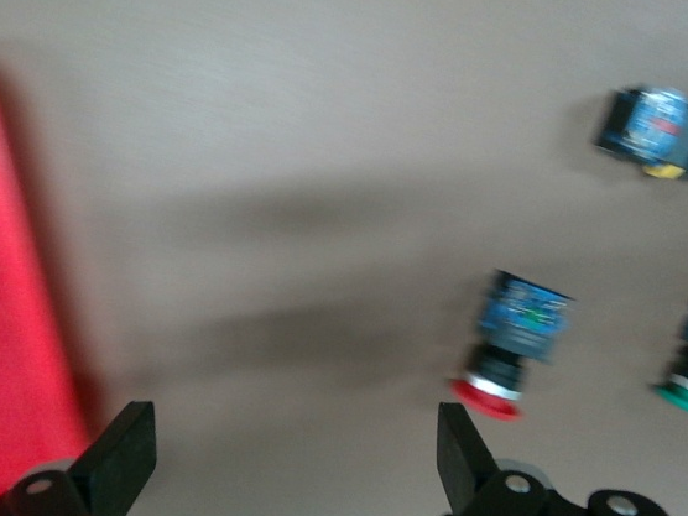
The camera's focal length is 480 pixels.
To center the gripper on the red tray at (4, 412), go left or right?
Going by the photo, left.

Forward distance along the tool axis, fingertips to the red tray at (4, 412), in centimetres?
10.0 cm in the pointing direction.

